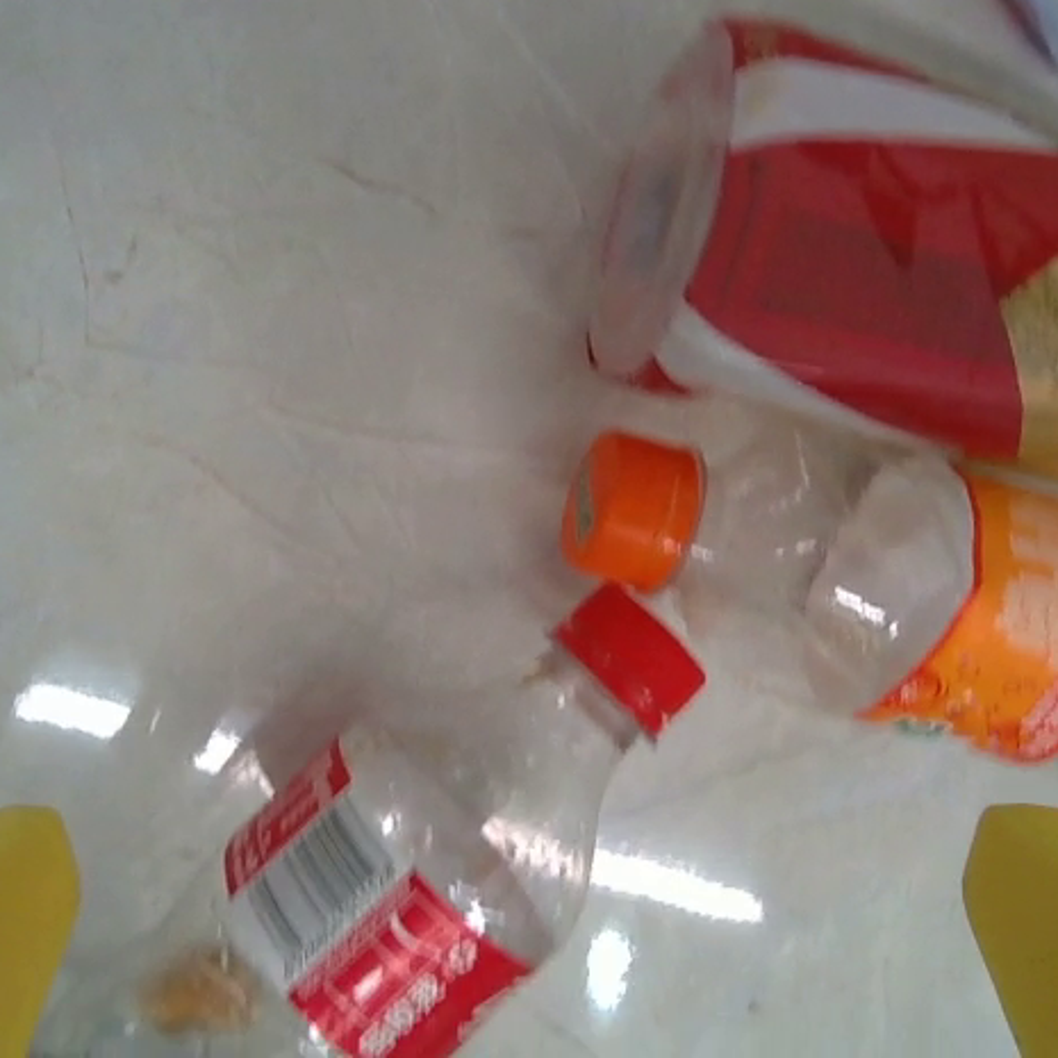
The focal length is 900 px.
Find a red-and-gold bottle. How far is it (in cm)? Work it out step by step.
Position in the image: (868, 262)
Opposite edges: (913, 436), (989, 110)
Size in pixels = sqrt((989 - 913)**2 + (436 - 110)**2) = 335 px
Physical size ~ 5.5 cm
Depth = focal length * physical size / size in pixels = 900 * 5.5 / 335 = 14.8 cm
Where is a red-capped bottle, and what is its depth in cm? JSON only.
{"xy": [412, 877], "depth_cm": 15.3}
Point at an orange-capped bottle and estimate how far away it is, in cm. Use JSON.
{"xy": [868, 581], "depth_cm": 17.8}
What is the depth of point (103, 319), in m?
0.184
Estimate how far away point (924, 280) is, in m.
0.147
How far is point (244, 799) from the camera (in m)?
0.204
